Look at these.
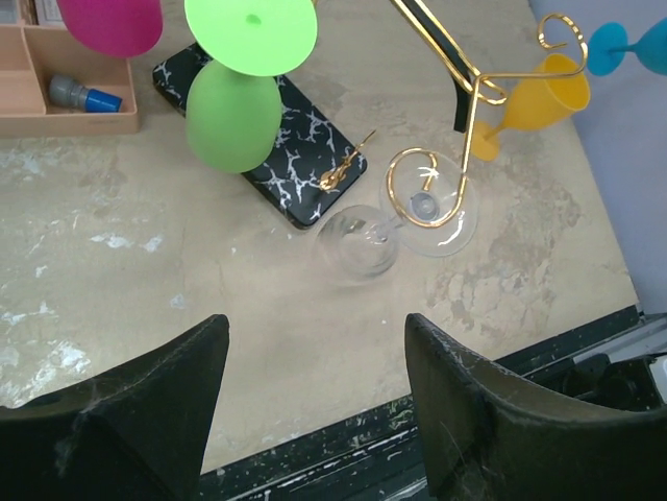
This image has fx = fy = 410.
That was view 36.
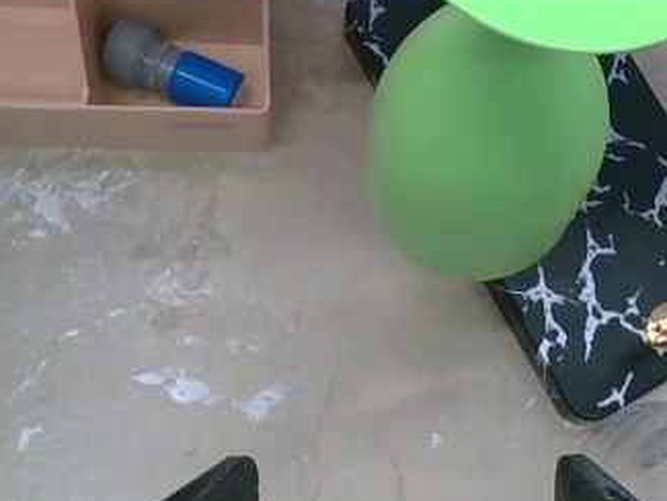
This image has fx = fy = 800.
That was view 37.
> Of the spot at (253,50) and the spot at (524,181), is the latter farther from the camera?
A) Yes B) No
B
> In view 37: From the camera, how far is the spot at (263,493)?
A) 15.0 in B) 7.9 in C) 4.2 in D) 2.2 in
A
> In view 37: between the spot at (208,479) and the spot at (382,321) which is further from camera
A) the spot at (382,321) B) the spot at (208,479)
A
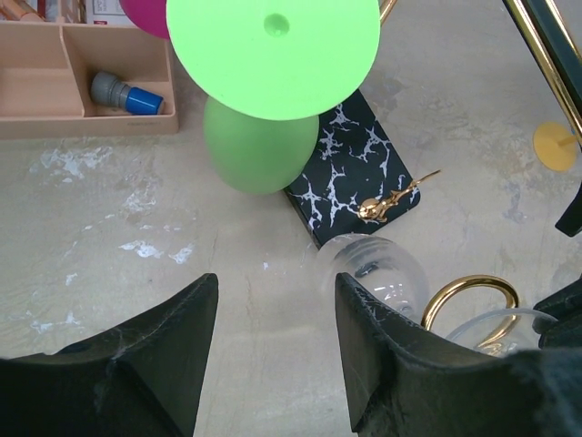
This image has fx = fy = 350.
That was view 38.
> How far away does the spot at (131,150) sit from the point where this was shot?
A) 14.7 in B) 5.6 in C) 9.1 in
A
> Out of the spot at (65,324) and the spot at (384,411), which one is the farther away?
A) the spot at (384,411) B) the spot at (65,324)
B
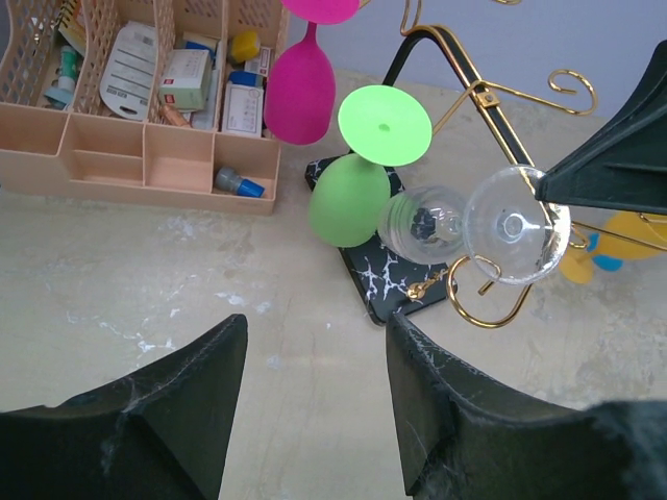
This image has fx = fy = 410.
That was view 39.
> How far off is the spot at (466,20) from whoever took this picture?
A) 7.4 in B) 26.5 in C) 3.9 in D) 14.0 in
B
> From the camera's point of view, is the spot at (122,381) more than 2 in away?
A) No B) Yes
B
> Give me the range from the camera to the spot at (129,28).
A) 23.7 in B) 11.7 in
A
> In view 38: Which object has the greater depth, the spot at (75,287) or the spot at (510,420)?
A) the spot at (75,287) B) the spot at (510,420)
A
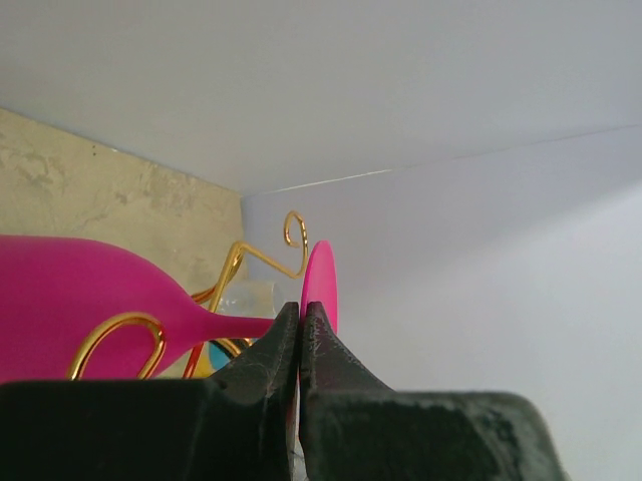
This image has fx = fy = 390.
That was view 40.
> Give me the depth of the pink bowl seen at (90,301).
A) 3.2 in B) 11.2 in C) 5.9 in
C
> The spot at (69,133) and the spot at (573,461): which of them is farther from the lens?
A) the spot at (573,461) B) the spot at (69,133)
A
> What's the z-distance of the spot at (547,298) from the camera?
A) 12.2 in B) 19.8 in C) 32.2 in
C
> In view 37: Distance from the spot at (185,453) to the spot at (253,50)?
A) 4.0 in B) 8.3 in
B
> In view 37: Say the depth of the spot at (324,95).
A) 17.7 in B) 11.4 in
A
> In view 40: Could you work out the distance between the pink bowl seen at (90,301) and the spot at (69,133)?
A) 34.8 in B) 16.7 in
B
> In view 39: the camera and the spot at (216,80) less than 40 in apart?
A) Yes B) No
A
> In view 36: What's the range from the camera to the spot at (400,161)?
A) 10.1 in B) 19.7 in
A
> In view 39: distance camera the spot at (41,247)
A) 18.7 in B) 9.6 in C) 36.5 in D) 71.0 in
A
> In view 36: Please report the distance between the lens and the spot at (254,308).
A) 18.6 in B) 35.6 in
A
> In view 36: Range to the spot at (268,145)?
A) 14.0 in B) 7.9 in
A
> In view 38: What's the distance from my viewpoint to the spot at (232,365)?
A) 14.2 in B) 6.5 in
A
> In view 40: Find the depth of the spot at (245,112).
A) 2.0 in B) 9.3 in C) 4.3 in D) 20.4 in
D
